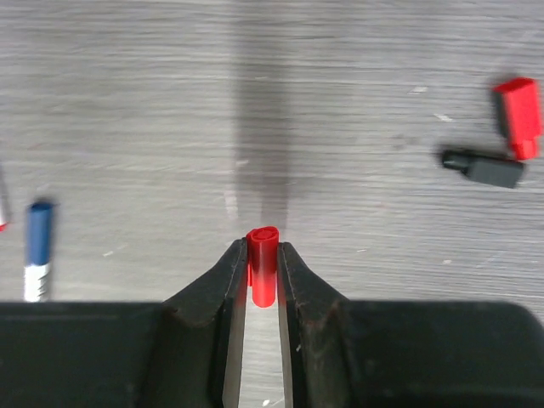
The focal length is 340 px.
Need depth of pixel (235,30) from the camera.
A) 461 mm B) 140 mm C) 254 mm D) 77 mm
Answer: B)
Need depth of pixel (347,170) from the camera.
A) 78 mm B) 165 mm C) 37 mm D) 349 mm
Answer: B)
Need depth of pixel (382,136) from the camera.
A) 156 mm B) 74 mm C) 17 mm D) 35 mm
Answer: A)
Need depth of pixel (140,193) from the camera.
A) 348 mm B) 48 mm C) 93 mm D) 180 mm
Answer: D)
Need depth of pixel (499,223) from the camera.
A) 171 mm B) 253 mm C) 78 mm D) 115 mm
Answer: A)
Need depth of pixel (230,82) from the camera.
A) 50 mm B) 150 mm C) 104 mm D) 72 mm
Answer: B)
